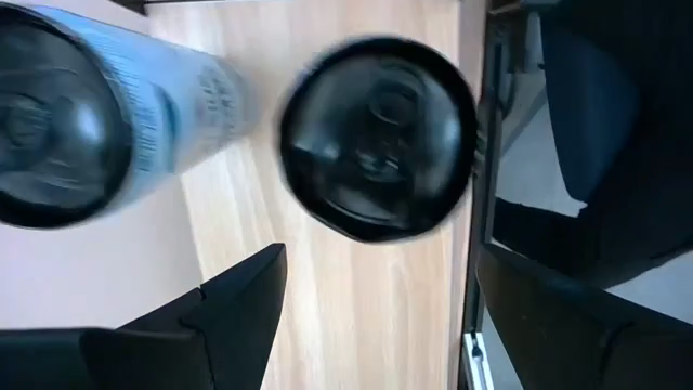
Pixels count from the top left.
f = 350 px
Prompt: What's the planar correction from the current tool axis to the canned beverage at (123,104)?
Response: left 6.6 centimeters, up 4.8 centimeters

